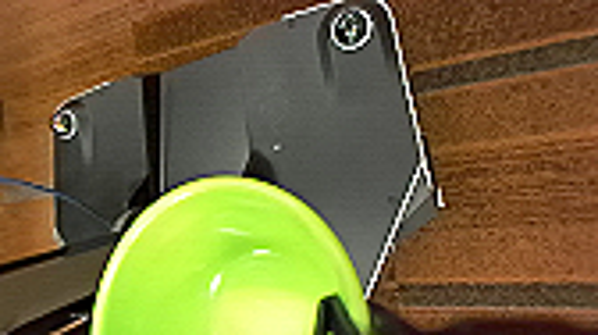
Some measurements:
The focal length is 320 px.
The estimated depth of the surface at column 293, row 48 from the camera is 0.46 metres.
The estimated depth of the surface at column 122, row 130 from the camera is 0.56 metres.
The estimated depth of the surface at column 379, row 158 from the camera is 0.41 metres.
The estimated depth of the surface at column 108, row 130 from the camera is 0.57 metres.
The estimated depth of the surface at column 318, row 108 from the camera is 0.44 metres.
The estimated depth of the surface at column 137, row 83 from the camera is 0.56 metres.
